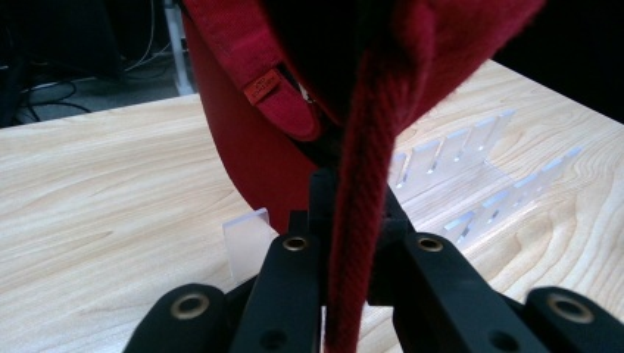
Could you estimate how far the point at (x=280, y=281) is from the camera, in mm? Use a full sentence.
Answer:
The distance from the camera to the point at (x=280, y=281) comes out to 63 mm.
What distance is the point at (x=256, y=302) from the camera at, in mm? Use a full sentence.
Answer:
The distance from the camera to the point at (x=256, y=302) is 58 mm.
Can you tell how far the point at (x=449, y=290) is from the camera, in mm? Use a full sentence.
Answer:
In this image, the depth of the point at (x=449, y=290) is roughly 61 mm.
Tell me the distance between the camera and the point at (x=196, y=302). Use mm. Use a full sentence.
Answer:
The camera is separated from the point at (x=196, y=302) by 61 mm.
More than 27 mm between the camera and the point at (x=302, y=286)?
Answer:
Yes
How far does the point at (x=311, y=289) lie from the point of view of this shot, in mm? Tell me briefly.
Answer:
The point at (x=311, y=289) sits 61 mm from the camera.
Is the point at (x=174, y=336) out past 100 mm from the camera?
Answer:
No
